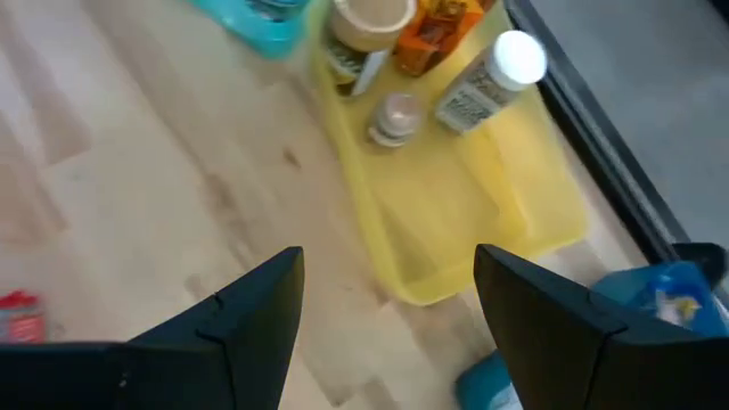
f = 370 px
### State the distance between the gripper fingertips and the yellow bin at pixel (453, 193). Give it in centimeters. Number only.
27.1

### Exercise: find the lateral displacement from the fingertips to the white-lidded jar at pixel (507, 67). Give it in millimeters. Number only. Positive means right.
97

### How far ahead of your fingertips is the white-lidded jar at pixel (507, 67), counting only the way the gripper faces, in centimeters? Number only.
20.0

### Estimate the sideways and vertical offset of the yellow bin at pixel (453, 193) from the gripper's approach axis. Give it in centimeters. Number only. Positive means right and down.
7.8, 6.4

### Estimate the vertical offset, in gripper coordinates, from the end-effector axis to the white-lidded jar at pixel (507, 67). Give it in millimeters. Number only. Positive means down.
-53

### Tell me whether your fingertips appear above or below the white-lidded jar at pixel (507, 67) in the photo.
below

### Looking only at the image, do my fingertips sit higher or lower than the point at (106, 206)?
lower

